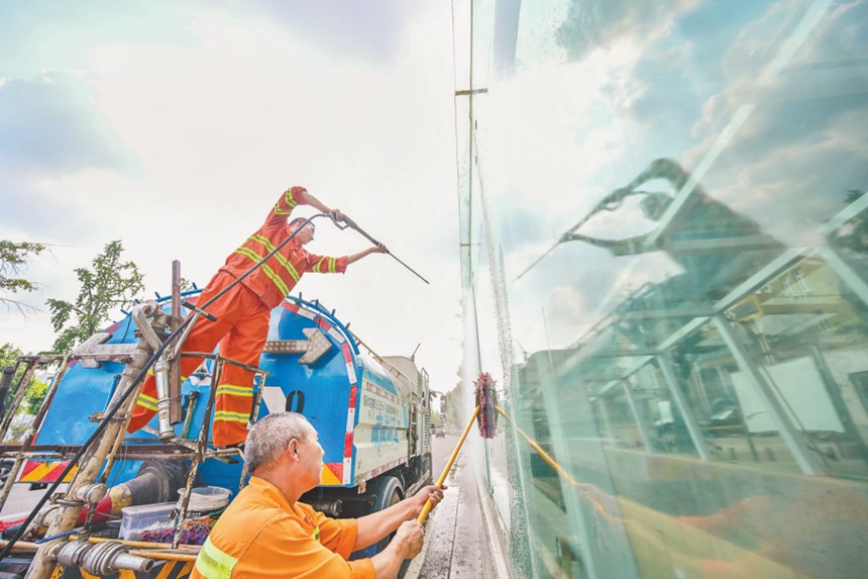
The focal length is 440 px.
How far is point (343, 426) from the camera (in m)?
2.717
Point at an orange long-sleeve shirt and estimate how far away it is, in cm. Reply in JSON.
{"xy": [278, 542], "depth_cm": 140.3}
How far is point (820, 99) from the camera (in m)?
0.623
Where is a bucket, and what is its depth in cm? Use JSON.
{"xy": [204, 499], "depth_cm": 228.2}
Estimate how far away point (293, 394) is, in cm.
278.5
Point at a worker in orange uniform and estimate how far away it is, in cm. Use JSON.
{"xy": [249, 310], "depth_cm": 262.2}
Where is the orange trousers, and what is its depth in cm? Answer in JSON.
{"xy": [234, 345], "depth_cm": 255.5}
